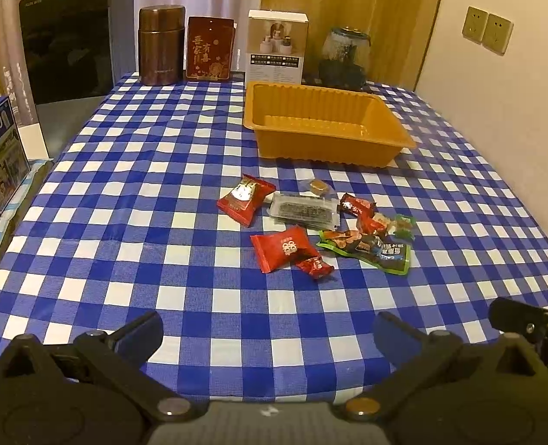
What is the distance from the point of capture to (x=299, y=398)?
24.6cm

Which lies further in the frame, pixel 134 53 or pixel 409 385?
pixel 134 53

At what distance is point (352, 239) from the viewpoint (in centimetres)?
36.3

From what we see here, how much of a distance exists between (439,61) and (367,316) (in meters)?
0.83

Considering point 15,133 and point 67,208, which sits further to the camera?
point 15,133

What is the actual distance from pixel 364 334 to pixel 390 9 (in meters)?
0.86

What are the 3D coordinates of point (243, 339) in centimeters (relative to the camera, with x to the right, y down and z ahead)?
(-2.8, 10.7, 28.2)

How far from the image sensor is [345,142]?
48.2cm

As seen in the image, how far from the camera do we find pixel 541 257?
16.35 inches

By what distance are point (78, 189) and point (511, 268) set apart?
650 millimetres

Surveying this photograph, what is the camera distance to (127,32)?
873 mm

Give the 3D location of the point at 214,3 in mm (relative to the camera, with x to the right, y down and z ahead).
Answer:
(-293, -1100, 1327)

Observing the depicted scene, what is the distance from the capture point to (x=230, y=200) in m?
0.40

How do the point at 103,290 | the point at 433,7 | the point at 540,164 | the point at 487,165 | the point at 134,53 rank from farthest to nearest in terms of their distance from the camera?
the point at 134,53 → the point at 433,7 → the point at 487,165 → the point at 540,164 → the point at 103,290

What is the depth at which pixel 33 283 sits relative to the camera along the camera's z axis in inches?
11.06

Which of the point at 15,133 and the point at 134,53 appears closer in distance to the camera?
the point at 15,133

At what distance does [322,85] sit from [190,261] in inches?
25.73

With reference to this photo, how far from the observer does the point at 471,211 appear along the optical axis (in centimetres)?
47.7

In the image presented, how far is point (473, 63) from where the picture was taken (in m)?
0.63

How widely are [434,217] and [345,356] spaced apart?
0.28 m

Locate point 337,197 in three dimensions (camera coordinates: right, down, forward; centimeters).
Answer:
(9.1, -3.6, 45.4)

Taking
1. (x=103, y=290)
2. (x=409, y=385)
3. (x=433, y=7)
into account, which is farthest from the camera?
(x=433, y=7)

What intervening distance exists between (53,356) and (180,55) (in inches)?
30.79
